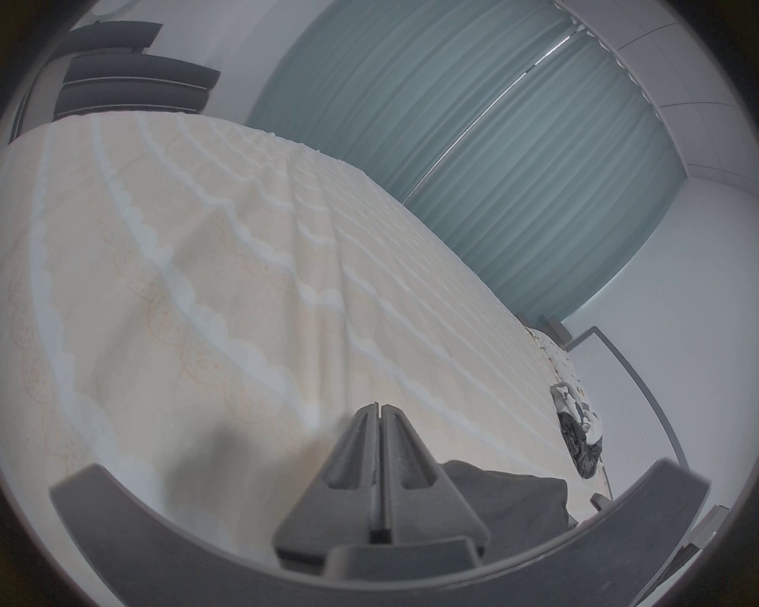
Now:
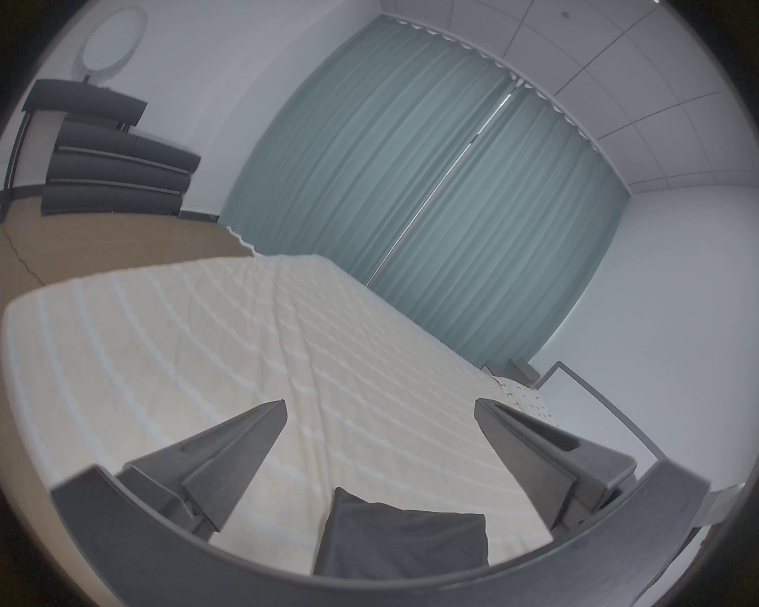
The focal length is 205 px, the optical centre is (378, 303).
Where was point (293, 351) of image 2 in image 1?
[309, 204]
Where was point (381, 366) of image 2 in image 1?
[424, 265]
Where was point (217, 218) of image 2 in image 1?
hidden
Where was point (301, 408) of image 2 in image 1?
[308, 259]
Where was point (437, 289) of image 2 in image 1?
[478, 220]
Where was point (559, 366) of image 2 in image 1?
[594, 332]
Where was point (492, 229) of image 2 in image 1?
[546, 164]
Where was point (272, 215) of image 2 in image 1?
[297, 130]
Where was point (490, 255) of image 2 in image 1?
[541, 193]
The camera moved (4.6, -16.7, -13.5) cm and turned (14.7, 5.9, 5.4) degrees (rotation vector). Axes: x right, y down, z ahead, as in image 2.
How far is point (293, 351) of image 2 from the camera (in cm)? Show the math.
In image 1: (309, 204)
Lens distortion: too large to triangulate
Estimated depth ≈ 42.7 cm
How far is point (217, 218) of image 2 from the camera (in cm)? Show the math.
In image 1: hidden, so can't triangulate
Estimated depth ≈ 164.9 cm
